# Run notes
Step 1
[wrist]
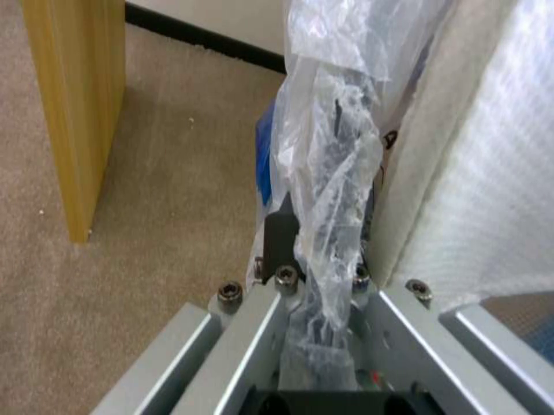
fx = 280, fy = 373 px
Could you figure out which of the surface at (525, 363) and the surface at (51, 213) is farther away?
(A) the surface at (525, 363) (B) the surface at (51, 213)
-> (B) the surface at (51, 213)
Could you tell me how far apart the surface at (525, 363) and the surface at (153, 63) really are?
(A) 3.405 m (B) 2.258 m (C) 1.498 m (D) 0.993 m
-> (D) 0.993 m
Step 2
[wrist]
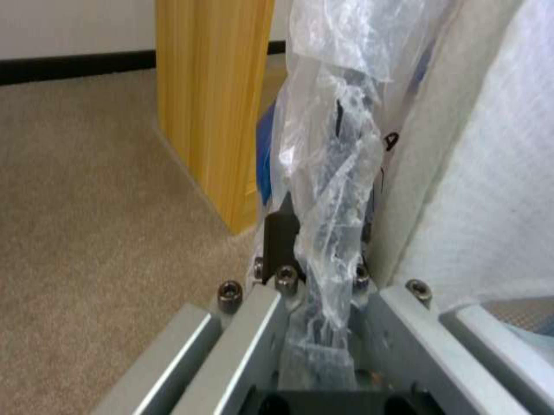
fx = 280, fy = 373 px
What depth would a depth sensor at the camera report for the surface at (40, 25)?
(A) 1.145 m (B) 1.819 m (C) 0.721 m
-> (C) 0.721 m
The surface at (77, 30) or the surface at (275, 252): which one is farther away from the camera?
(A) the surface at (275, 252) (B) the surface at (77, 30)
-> (B) the surface at (77, 30)
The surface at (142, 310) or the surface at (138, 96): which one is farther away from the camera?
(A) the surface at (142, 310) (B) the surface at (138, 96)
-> (B) the surface at (138, 96)
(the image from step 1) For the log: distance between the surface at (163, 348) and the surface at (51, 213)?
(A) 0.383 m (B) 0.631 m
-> (B) 0.631 m
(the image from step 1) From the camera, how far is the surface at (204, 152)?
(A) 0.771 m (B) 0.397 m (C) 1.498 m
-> (A) 0.771 m
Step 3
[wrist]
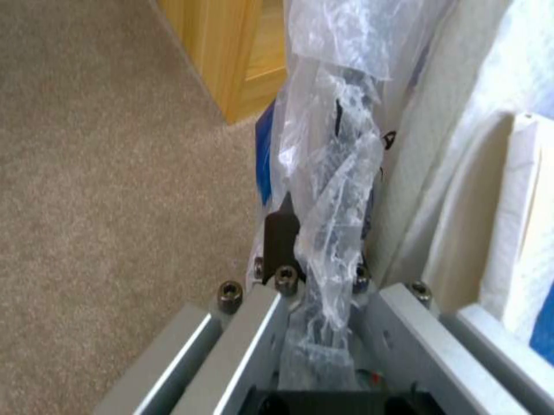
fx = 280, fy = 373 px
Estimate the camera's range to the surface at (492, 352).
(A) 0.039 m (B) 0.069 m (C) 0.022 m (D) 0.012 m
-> (B) 0.069 m
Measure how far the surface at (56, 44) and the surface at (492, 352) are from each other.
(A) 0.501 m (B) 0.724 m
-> (B) 0.724 m
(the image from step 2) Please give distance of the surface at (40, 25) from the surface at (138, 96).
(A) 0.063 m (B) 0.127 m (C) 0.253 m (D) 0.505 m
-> (C) 0.253 m
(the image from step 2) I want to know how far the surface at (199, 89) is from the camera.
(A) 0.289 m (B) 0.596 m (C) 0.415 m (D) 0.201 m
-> (B) 0.596 m
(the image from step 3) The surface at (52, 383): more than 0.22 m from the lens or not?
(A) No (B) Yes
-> (B) Yes
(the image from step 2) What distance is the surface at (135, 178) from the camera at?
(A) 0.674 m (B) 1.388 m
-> (A) 0.674 m
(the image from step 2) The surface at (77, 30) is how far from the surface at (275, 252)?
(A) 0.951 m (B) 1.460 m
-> (A) 0.951 m
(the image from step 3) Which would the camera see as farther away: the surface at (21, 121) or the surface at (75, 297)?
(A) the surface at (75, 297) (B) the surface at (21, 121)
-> (B) the surface at (21, 121)
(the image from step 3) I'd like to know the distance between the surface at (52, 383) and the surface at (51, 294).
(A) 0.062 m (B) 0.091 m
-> (B) 0.091 m
